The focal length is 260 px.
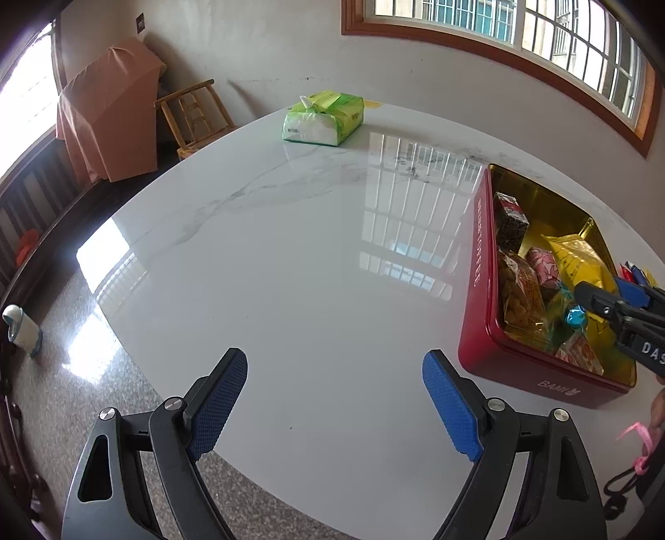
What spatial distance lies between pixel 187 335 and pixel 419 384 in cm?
17.0

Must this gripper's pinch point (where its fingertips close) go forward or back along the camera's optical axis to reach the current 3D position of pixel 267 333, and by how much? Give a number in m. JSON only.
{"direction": "forward", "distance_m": 0.042}

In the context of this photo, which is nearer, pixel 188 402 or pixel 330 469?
pixel 188 402

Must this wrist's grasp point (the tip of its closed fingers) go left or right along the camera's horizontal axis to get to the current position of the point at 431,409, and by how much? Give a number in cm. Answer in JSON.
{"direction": "right", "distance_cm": 6.3}

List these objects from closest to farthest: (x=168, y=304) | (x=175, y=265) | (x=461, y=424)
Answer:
(x=461, y=424) < (x=168, y=304) < (x=175, y=265)

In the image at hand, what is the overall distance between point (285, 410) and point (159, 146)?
2423 millimetres

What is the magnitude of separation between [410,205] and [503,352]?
187 millimetres

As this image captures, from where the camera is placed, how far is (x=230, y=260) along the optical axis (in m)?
0.21

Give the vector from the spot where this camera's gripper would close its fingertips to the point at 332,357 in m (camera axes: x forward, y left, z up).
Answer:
(0.032, 0.000, -0.016)

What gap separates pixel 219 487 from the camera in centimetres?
54.5

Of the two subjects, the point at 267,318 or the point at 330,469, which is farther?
the point at 267,318

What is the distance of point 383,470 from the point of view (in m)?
0.12

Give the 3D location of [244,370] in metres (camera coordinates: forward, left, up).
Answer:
(0.103, 0.039, -0.040)

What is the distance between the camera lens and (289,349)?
16.6cm

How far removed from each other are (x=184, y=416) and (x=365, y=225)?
0.706 feet

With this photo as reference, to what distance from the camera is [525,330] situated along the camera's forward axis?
152 millimetres

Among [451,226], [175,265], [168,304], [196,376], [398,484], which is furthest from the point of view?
[451,226]

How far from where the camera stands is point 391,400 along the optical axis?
0.475 ft

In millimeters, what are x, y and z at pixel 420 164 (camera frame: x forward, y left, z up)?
(320, -124, 165)

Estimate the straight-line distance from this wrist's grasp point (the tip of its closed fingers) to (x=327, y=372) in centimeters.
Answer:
3.6

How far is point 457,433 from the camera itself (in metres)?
0.07

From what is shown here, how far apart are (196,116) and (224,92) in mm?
257

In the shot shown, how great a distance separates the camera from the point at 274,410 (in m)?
0.14

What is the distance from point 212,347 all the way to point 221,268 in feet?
0.24

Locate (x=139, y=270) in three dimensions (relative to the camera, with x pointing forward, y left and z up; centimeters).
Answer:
(20.8, 20.0, 1.1)

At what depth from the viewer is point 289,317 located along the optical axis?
18.1cm

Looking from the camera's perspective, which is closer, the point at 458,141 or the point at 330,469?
the point at 330,469
